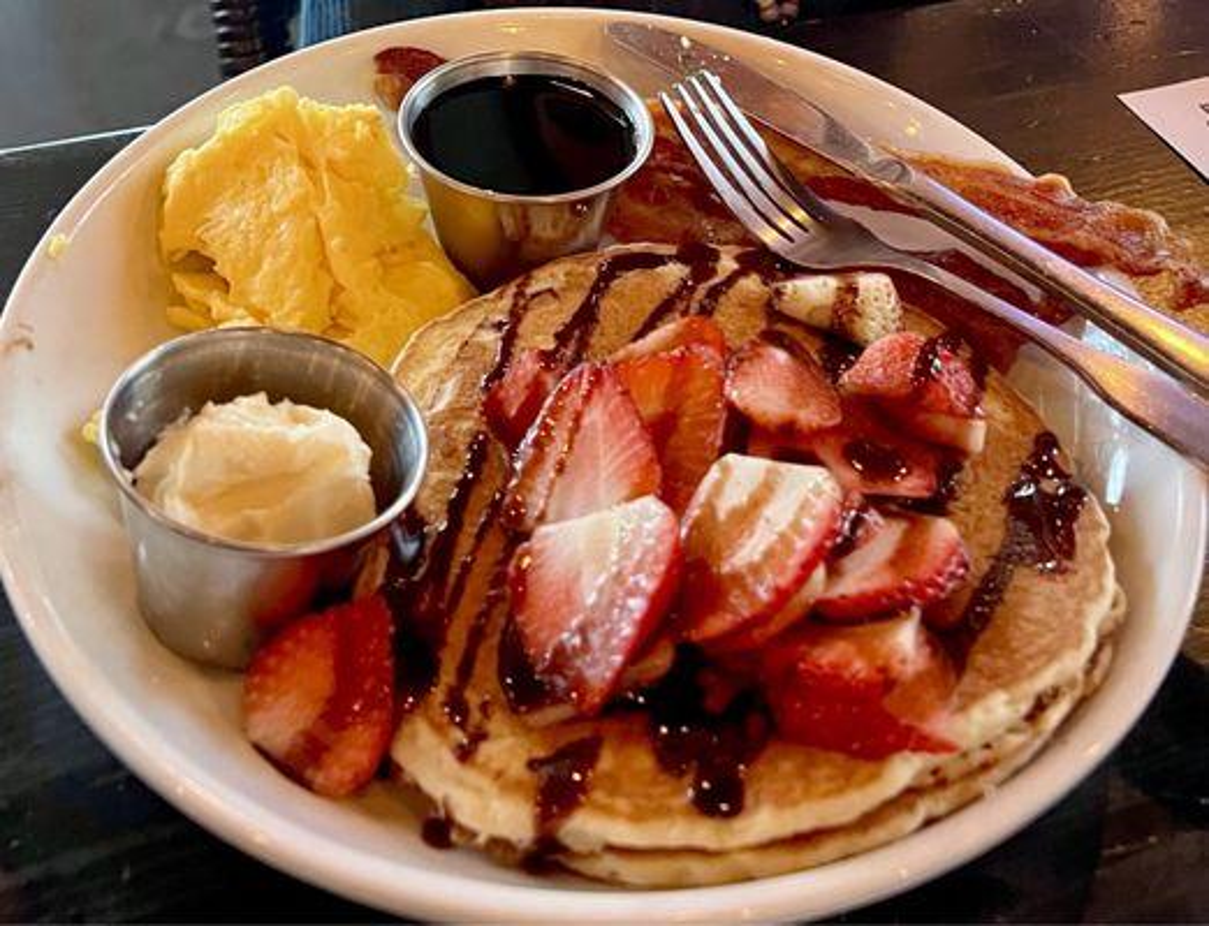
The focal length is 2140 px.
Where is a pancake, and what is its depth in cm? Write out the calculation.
Position in the image: (624, 767)
Opposite edges: (415, 510), (1075, 684)
Size in the image = √((1075 − 415)² + (684 − 510)²) = 683 px
True size ≈ 13.4 cm
Depth = focal length × true size / size in the image = 2140 × 13.4 / 683 = 42.0 cm
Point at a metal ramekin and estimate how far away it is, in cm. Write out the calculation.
Position in the image: (228, 570)
Opposite edges: (172, 649), (316, 339)
Size in the image = √((316 − 172)² + (649 − 339)²) = 342 px
True size ≈ 6.7 cm
Depth = focal length × true size / size in the image = 2140 × 6.7 / 342 = 41.9 cm
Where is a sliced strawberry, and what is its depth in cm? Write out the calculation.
Position in the image: (594, 596)
Opposite edges: (547, 684), (647, 496)
Size in the image = √((647 − 547)² + (684 − 496)²) = 213 px
True size ≈ 3.9 cm
Depth = focal length × true size / size in the image = 2140 × 3.9 / 213 = 39.2 cm
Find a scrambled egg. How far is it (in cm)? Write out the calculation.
Position in the image: (302, 228)
Opposite edges: (170, 167), (464, 299)
Size in the image = √((464 − 170)² + (299 − 167)²) = 322 px
True size ≈ 7.7 cm
Depth = focal length × true size / size in the image = 2140 × 7.7 / 322 = 51.2 cm
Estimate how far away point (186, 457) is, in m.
0.41
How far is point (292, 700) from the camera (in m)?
0.41
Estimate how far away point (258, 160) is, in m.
0.51
